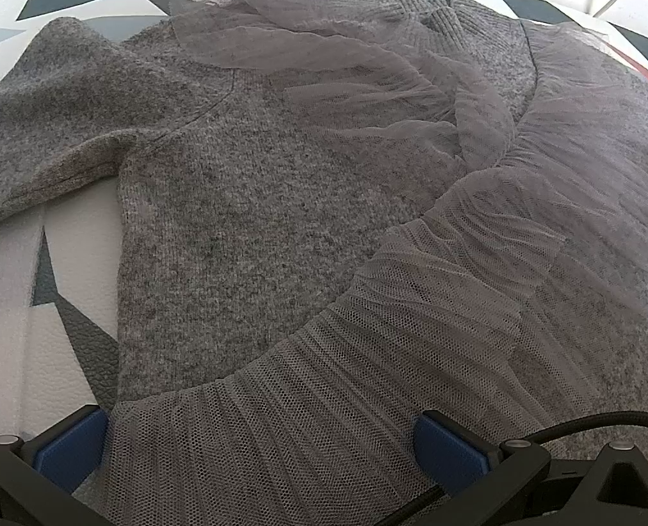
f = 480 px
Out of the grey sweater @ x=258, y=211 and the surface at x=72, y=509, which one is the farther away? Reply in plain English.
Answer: It's the grey sweater @ x=258, y=211.
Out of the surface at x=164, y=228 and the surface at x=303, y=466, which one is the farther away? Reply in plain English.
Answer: It's the surface at x=164, y=228.
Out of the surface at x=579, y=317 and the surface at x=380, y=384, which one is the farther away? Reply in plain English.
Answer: It's the surface at x=579, y=317.
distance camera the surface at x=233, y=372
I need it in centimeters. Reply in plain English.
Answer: Roughly 15.3 cm from the viewpoint.
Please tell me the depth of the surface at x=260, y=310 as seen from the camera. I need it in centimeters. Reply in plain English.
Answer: It's about 16.7 cm away.
